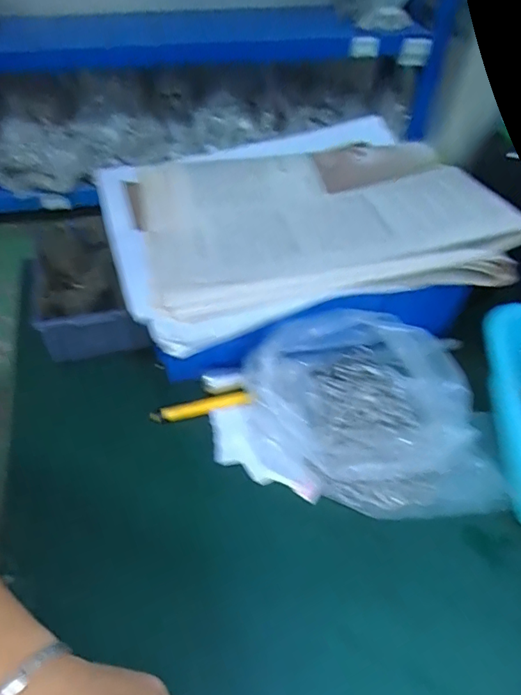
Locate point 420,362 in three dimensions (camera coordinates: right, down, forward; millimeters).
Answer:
(133, 13, 405)

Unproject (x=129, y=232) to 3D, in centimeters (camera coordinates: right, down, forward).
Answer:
(-11.1, -9.7, 41.6)

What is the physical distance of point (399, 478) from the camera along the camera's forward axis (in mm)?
350

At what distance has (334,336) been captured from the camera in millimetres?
380

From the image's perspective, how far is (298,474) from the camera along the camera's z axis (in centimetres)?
35.9

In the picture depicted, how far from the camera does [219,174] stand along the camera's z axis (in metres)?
0.448

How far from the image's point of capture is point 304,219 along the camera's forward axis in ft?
1.325

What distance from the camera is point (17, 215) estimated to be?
1.907 m

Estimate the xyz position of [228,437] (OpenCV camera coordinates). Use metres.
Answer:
(-0.025, 0.072, 0.379)

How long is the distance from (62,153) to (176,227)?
6.891 ft

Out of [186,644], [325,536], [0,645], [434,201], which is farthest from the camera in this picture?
[434,201]

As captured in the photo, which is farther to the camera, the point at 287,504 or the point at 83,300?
the point at 83,300

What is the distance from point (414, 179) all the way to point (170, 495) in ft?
1.098

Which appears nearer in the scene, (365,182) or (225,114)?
(365,182)

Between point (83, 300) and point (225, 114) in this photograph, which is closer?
point (83, 300)

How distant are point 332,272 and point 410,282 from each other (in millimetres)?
62

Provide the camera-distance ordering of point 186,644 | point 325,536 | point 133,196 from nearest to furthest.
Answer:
point 186,644 → point 325,536 → point 133,196

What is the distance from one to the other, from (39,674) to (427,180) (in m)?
0.439

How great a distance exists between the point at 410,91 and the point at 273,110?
1.490 ft

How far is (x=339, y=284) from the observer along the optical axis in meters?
0.349

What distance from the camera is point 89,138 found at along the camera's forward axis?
2.037 metres

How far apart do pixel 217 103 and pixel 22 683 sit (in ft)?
6.095

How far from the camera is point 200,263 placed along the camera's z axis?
361 millimetres
